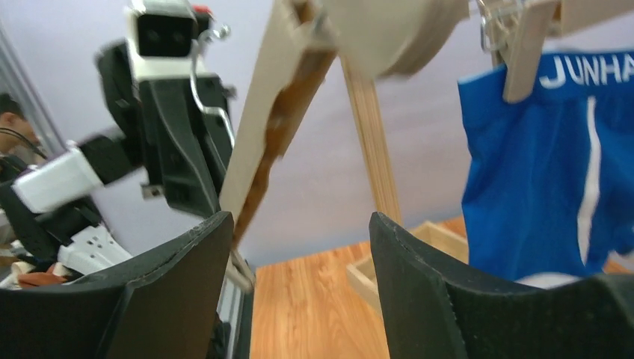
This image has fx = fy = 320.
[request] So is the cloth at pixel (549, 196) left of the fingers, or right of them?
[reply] Confirmed: right.
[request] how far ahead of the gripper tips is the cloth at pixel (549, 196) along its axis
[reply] Roughly 5.6 centimetres ahead of the tips.
